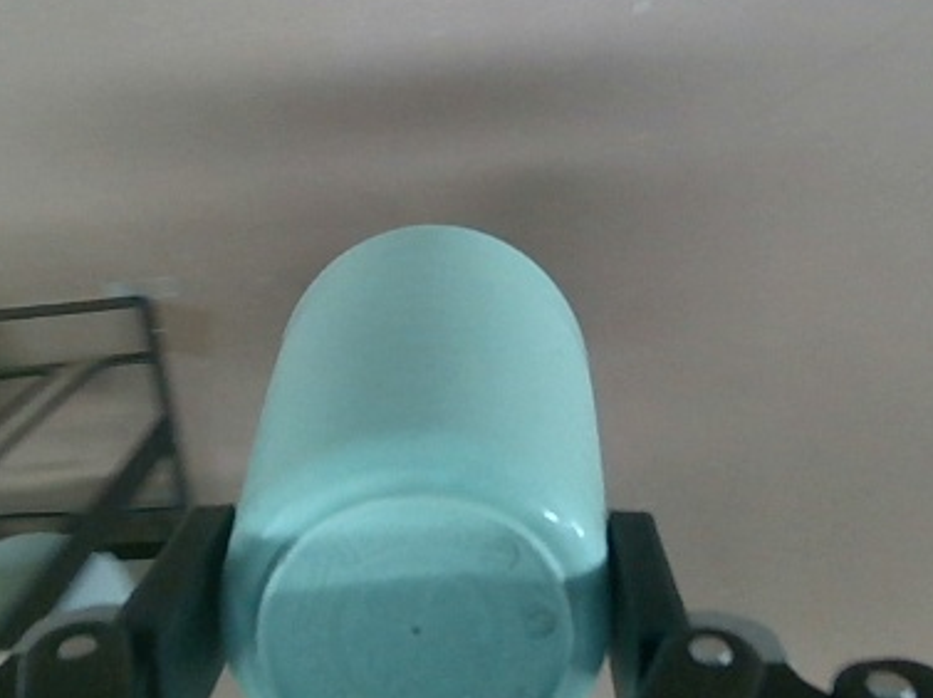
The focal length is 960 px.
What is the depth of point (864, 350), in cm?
44.9
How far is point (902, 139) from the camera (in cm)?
42.5
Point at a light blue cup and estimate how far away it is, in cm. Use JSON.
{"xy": [417, 563], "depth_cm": 13.2}
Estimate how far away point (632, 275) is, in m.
0.440
